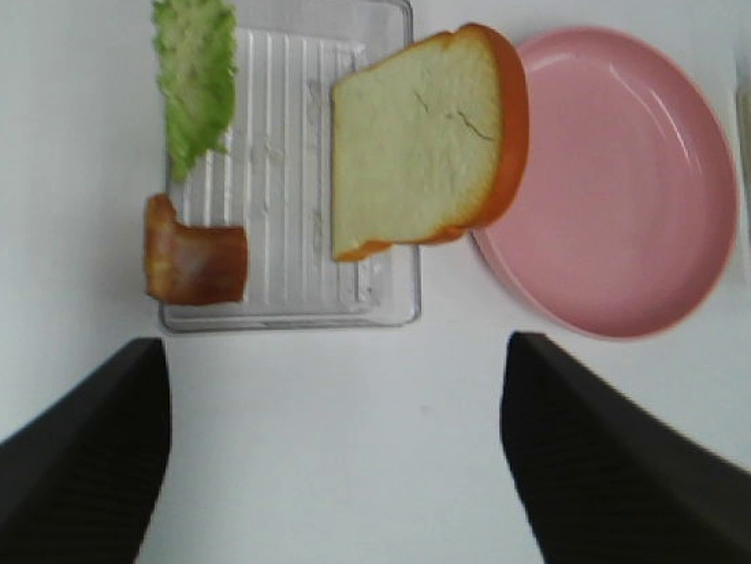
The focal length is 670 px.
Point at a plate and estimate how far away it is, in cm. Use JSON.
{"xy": [614, 238], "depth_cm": 45.8}
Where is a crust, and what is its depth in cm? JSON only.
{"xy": [493, 204], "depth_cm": 28.6}
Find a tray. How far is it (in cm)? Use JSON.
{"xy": [311, 29], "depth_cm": 41.1}
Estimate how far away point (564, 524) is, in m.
0.10
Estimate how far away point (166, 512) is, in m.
0.34
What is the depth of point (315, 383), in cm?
37.5
